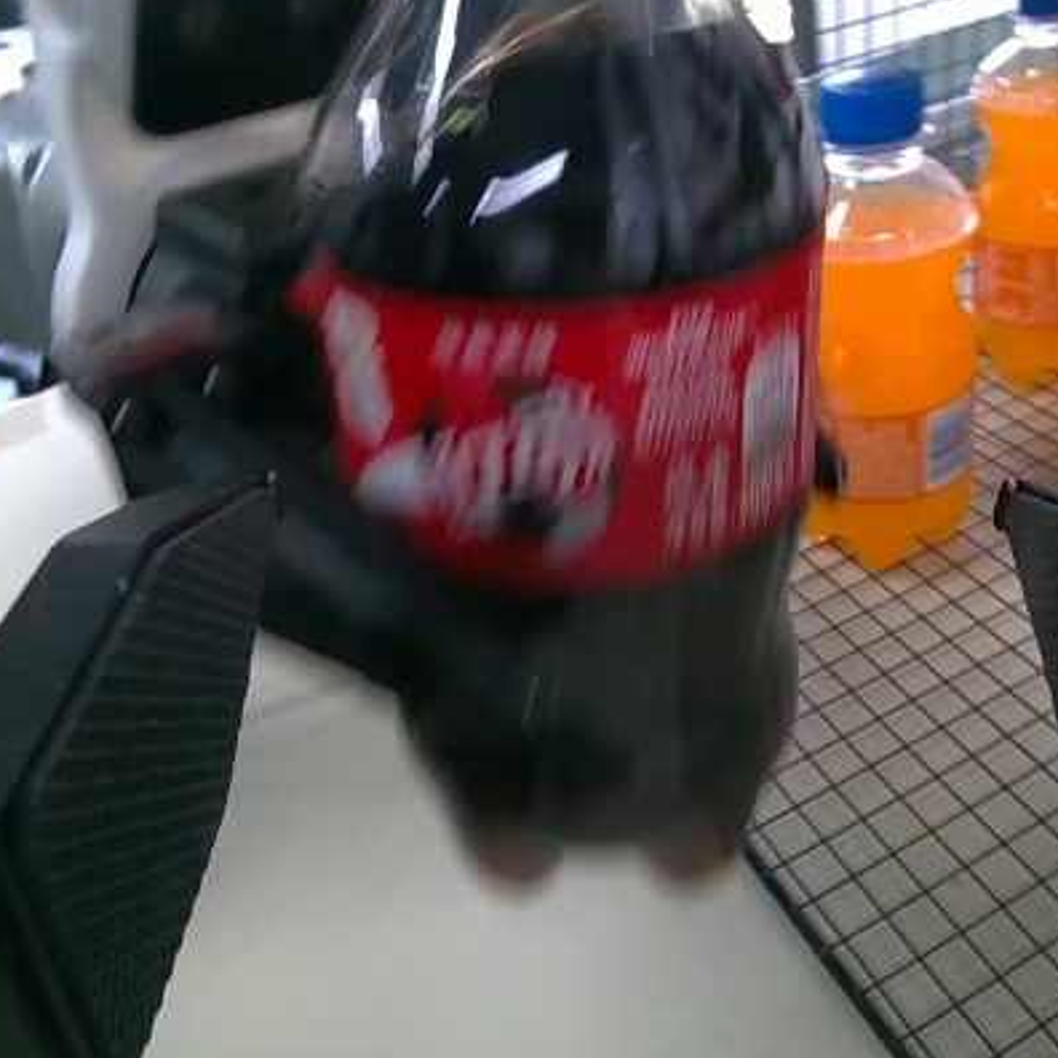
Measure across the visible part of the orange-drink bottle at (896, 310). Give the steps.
Real size ~ 16.1 cm
Edge pixels: (888, 565), (904, 71)
Apparent size = sqrt((904 - 888)**2 + (565 - 71)**2) = 494 px
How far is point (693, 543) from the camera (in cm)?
11.5
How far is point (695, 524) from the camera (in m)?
0.114
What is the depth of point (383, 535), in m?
0.123
